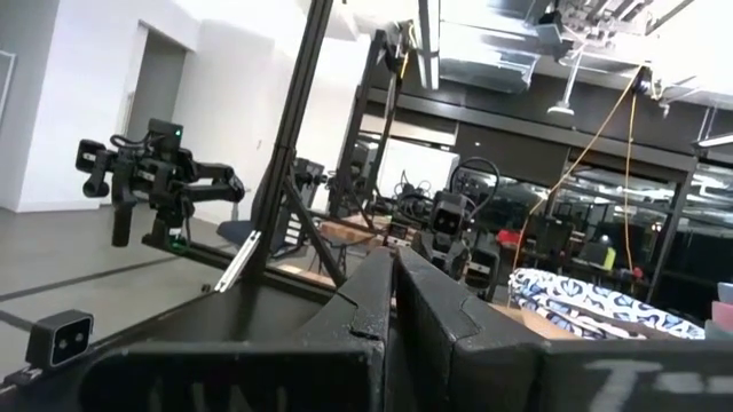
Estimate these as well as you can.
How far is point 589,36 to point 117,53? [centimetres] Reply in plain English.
From point 589,36 to point 117,53 it is 472.5 centimetres.
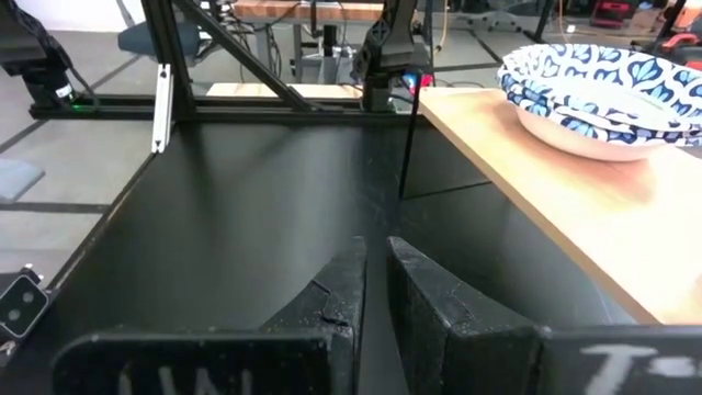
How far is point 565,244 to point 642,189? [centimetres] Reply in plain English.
From point 565,244 to point 642,189 it is 10.7 centimetres.
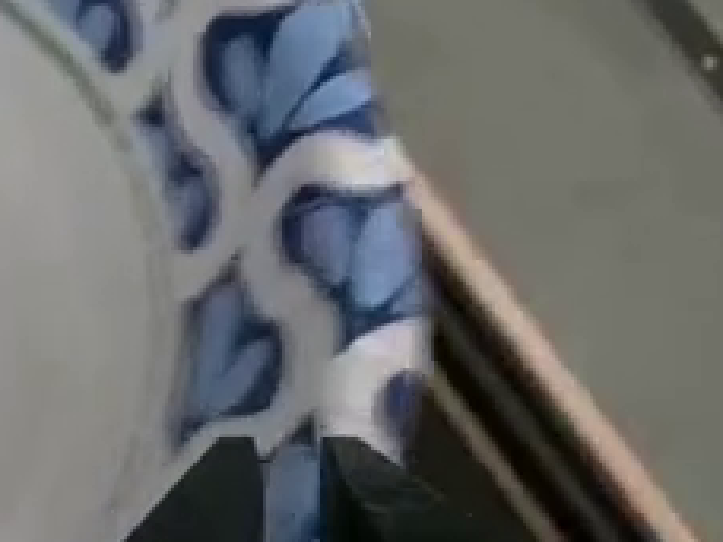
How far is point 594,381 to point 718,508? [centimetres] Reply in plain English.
From point 594,381 to point 718,508 it is 22.4 centimetres.
